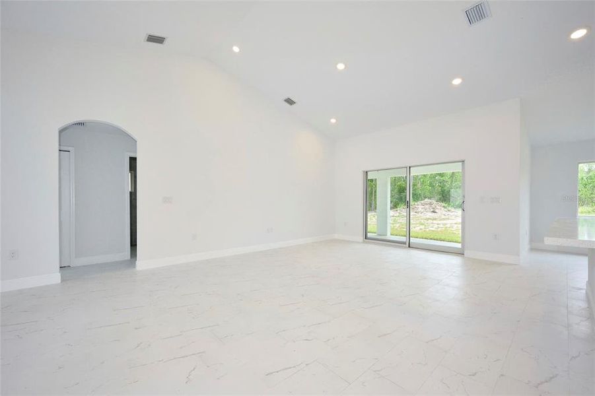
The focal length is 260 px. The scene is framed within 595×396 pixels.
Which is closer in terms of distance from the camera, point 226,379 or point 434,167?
point 226,379

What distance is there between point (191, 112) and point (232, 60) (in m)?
1.34

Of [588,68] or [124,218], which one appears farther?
[124,218]

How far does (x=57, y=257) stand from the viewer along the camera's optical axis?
3885 millimetres

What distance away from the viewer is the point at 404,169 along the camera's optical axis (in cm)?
678

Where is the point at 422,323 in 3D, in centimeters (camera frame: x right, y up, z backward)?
(122, -122, -254)

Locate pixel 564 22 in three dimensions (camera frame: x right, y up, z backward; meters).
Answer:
(3.32, 2.18, -3.25)

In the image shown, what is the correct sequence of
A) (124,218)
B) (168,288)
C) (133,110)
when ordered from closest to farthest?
(168,288) → (133,110) → (124,218)

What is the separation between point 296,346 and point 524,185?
6.09 meters

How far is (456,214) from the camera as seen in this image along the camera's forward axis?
5902mm

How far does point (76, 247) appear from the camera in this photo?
493 centimetres

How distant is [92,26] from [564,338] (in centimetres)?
668

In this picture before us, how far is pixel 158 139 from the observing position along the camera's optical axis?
4.76 m

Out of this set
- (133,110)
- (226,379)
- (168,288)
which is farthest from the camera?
(133,110)

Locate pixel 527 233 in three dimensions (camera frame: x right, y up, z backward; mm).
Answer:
(5452, -838, -6195)

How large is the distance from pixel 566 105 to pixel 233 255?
7.02 m

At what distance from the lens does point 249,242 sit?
6047 mm

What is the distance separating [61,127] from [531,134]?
367 inches

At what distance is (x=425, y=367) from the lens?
1.87 meters

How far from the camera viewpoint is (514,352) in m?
2.07

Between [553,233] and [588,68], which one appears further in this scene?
[588,68]

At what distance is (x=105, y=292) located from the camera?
3.44 metres

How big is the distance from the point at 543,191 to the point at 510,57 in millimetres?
4693
